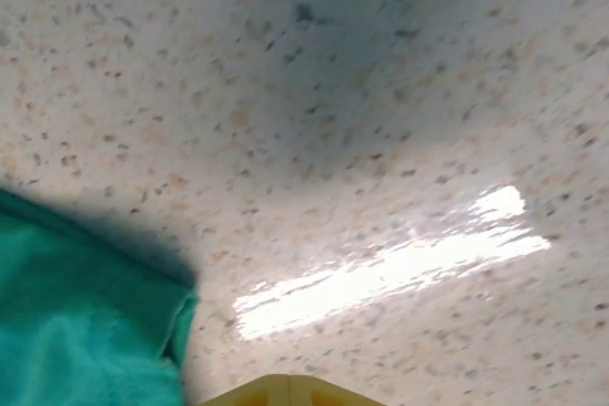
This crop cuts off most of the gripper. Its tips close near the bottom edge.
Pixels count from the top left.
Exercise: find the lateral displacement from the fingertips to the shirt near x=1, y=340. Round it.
Left: 8 cm
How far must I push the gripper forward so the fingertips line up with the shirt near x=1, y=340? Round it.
Roughly 4 cm
